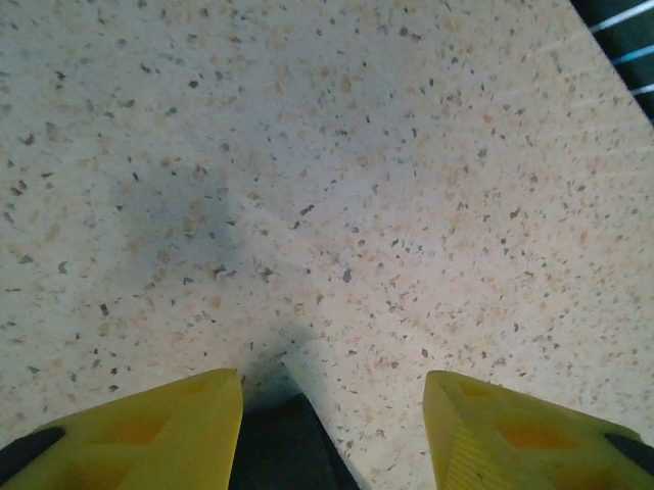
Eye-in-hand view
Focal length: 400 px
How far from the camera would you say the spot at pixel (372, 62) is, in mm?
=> 130 mm, roughly.
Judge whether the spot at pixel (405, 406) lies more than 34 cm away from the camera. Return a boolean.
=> False
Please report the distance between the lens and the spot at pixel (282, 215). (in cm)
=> It's about 12.5 cm away.
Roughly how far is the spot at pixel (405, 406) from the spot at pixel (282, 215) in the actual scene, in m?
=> The distance is about 0.085 m.
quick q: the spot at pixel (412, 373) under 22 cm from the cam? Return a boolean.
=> True
